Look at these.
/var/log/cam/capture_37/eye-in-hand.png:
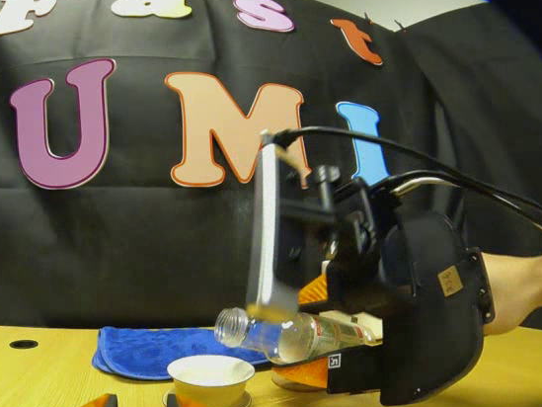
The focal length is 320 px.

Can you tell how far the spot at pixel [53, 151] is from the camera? approx. 559 mm
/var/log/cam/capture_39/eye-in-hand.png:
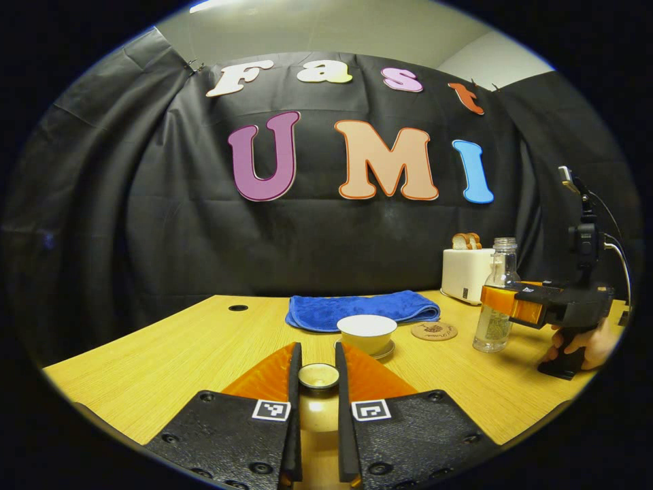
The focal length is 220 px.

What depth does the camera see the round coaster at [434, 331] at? approx. 348 mm
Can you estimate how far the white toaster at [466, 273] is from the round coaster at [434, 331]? approx. 255 mm
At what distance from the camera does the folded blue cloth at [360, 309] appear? approx. 445 mm
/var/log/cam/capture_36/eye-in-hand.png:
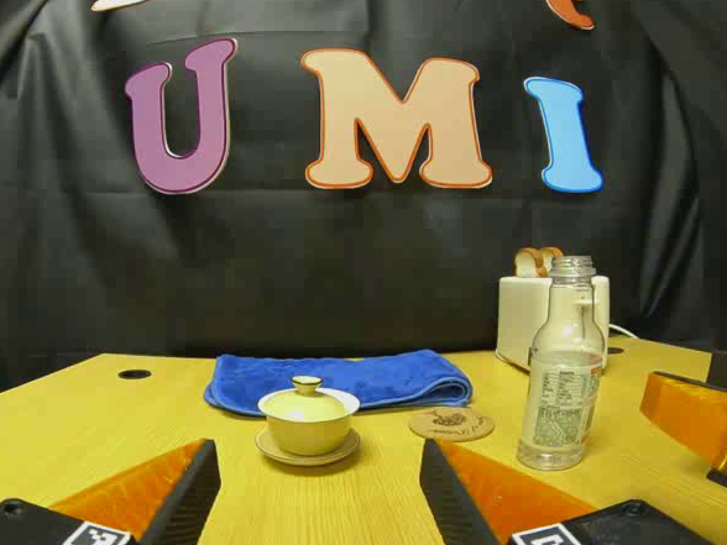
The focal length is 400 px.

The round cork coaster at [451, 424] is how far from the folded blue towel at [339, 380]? approx. 159 mm
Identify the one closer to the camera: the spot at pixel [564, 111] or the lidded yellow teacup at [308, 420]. the lidded yellow teacup at [308, 420]
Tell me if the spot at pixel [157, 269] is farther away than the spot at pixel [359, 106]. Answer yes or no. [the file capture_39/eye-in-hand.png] no
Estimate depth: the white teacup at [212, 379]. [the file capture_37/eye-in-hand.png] approx. 256 mm
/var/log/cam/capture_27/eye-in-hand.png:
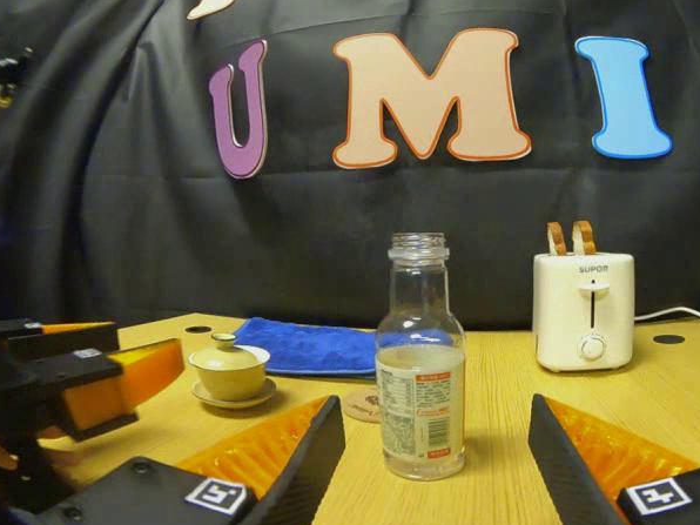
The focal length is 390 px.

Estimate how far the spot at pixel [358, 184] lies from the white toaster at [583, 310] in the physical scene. approx. 472 mm
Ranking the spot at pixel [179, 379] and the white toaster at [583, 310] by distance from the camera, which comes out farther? the spot at pixel [179, 379]
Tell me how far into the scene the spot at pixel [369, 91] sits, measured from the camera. approx. 643 mm
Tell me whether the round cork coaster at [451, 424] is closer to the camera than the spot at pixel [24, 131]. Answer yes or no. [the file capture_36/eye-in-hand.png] yes
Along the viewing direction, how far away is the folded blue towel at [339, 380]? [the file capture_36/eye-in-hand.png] approx. 479 mm
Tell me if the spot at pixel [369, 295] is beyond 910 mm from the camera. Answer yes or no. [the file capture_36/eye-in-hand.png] no
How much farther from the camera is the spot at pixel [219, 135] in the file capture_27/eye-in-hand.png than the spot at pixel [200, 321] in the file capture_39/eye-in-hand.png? 396 mm
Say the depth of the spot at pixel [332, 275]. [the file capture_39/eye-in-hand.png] approx. 684 mm
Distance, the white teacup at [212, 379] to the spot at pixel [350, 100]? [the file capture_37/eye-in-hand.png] approx. 921 mm
